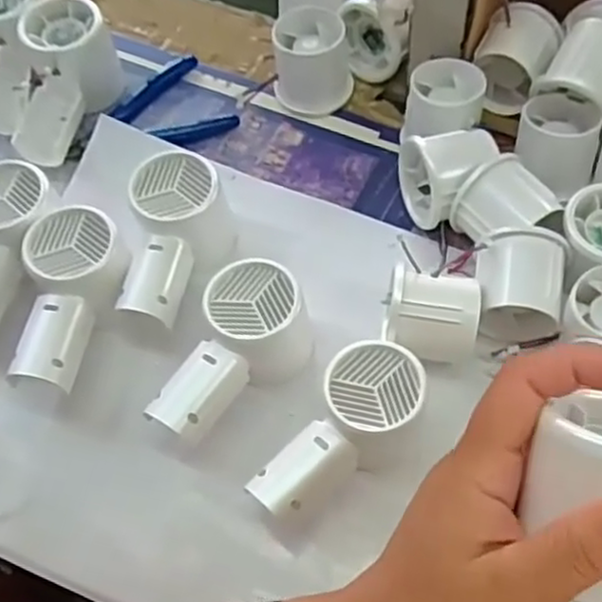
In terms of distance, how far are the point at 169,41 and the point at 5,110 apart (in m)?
0.139

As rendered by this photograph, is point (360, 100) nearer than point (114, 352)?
No

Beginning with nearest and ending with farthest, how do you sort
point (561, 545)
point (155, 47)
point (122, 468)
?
point (561, 545), point (122, 468), point (155, 47)

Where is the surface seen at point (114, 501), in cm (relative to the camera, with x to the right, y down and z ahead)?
(-10.5, 11.5, 40.2)

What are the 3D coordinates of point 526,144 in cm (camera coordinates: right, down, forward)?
(14.9, -10.1, 47.1)

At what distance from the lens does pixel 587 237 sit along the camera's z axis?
0.422m

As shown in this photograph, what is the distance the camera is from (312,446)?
366 millimetres

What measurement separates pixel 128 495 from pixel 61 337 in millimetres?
99

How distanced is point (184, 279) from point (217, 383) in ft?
0.269

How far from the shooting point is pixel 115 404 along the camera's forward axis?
1.440ft

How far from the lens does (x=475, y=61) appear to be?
1.667 feet

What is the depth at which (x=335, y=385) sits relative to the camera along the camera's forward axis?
378mm

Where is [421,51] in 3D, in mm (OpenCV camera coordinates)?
(87, -174, 523)

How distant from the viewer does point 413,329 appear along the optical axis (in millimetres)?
397

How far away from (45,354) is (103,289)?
5.5 centimetres

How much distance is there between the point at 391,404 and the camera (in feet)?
1.213

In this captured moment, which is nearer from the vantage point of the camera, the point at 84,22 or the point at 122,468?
the point at 122,468

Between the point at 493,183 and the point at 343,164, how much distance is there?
0.127 m

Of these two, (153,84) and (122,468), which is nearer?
(122,468)

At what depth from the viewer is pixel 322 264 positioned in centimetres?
47.9

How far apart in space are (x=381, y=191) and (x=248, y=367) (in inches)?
6.69

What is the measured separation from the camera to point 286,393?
0.429m

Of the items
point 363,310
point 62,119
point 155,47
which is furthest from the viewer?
point 155,47
